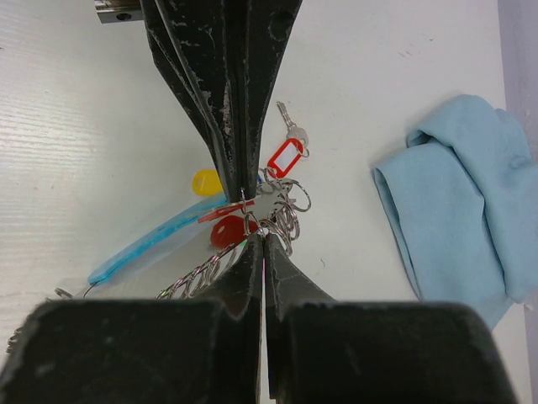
### Placing cropped thumbnails of the red tag at (288, 155) and the yellow tag at (206, 183) side by side in their original left-to-right order, which would be at the left end, the red tag at (288, 155) or the yellow tag at (206, 183)?
the yellow tag

### Would it be wrong to deny that the red tag at (288, 155) is to the right of the yellow tag at (206, 183), from the camera's perspective?
yes

